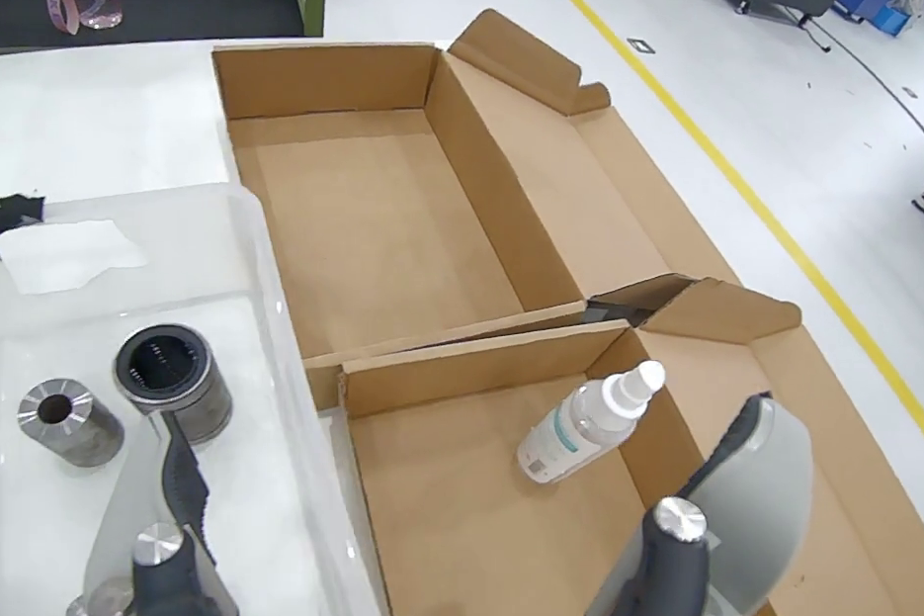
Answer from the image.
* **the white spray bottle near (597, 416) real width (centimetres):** 4
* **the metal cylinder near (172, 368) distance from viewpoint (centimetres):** 29
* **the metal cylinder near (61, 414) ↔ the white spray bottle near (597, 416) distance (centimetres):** 30
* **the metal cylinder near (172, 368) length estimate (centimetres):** 8
